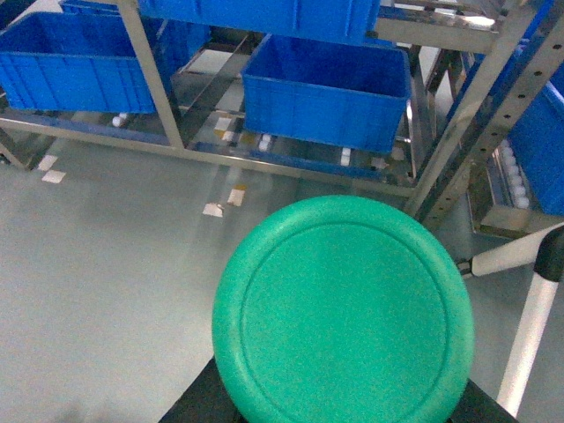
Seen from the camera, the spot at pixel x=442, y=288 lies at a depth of seven centimetres.
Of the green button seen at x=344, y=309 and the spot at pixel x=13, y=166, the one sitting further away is the spot at pixel x=13, y=166.
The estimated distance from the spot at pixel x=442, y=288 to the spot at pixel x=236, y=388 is four centimetres.
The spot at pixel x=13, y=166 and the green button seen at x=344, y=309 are one hundred fifty-five centimetres apart.
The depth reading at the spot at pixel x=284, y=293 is seven centimetres.
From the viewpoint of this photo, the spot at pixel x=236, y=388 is six centimetres away.
